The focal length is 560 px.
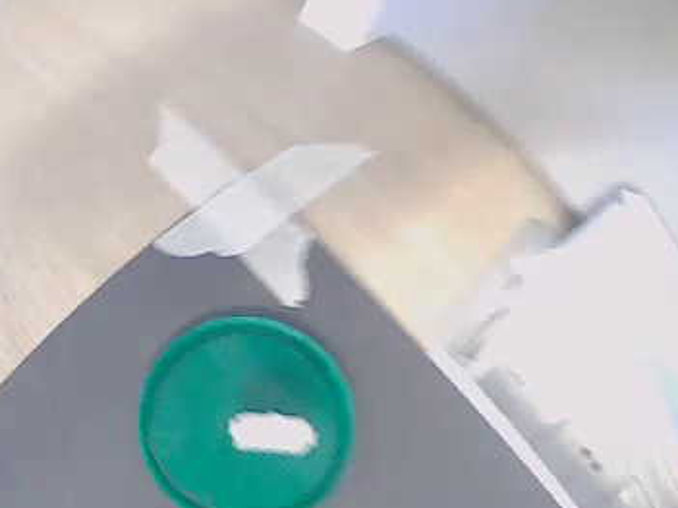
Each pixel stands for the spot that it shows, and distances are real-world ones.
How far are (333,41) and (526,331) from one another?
204 millimetres

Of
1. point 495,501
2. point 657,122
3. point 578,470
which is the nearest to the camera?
point 657,122

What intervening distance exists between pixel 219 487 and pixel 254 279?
89 millimetres

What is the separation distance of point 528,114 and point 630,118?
0.231 feet

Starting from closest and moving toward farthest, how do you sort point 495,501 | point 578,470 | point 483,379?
point 495,501, point 483,379, point 578,470

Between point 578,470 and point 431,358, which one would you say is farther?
point 578,470

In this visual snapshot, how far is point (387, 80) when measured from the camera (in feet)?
0.989

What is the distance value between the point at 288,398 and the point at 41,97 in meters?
0.219

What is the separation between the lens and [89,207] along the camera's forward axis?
231 millimetres

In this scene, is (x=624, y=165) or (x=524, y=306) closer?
(x=624, y=165)

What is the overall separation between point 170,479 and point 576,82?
262 mm

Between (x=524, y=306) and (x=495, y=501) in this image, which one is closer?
(x=495, y=501)

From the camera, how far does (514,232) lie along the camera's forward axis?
11.19 inches

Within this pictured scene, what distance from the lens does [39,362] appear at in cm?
20.0

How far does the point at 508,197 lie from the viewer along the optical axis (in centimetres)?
29.2

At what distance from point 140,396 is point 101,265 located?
0.061 meters

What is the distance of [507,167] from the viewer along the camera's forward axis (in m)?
0.300

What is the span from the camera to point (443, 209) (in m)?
0.276

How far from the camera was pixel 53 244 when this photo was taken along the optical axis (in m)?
0.221

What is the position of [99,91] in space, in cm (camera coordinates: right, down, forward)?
(-12.8, -9.8, 25.8)

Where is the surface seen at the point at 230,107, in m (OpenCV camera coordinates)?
(-0.054, -0.079, 0.269)

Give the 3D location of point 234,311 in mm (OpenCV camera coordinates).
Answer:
(-44, 24, 229)

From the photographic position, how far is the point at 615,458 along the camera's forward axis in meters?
0.293
